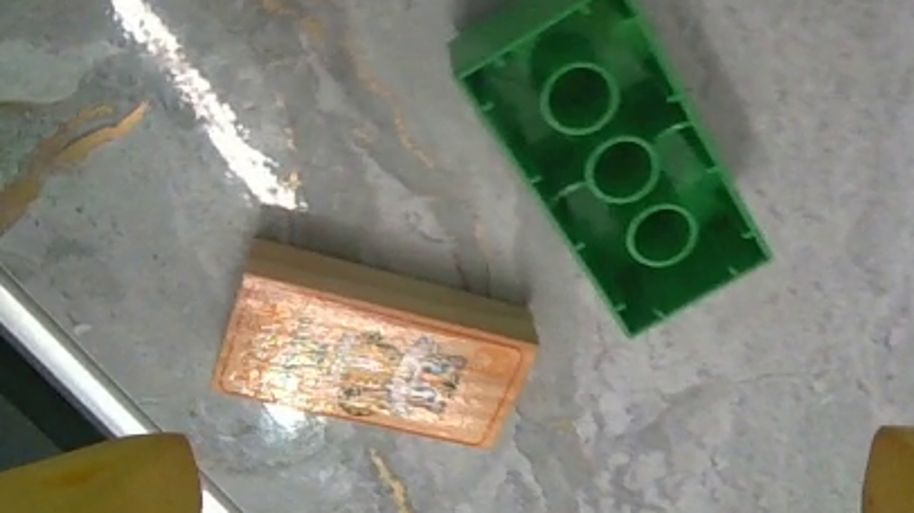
Question: Given the gripper's current pointing direction, how far ahead of the fingertips is the green lego at pixel 611,140?
Answer: 7.1 cm

Question: The gripper needs to line up with the green lego at pixel 611,140; what side-to-side move does that take?
Answer: 1.4 cm right

